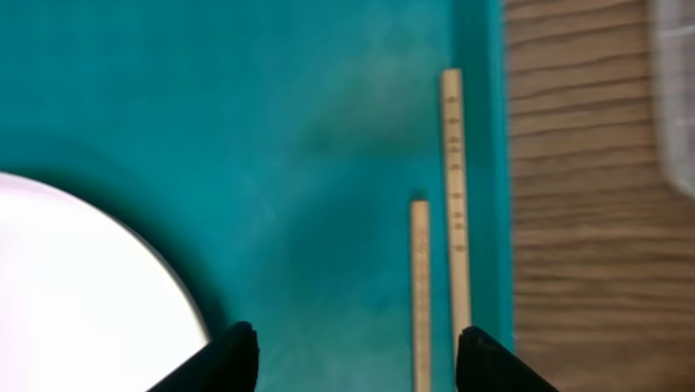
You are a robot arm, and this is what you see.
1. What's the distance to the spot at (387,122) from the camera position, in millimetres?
Its depth is about 167 millimetres.
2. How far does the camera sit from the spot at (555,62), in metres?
It's 0.164 metres away.
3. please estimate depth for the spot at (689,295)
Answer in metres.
Depth: 0.171 metres.
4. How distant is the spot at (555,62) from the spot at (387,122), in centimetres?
About 7.4 centimetres, straight-line.
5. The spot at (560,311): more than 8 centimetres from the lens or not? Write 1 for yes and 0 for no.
1
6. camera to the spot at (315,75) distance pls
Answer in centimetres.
About 16.7 centimetres.
